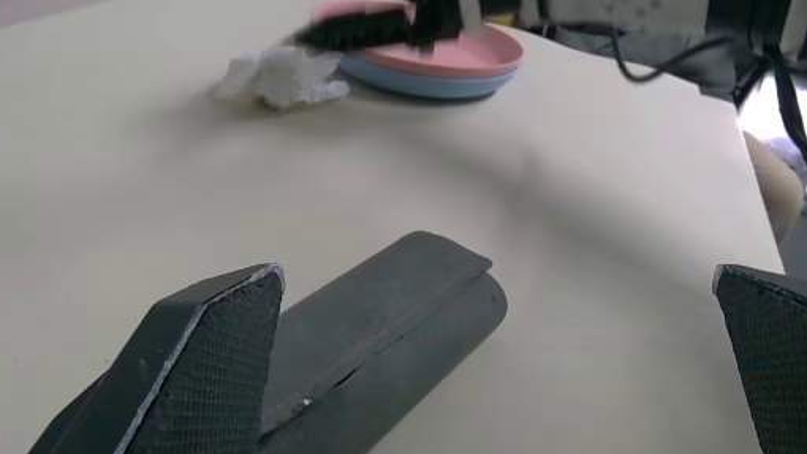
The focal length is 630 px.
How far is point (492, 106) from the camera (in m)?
0.539
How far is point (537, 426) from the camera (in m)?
0.258
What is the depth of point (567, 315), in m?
0.320
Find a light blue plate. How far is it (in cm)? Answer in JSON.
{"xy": [410, 83], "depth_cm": 51.4}
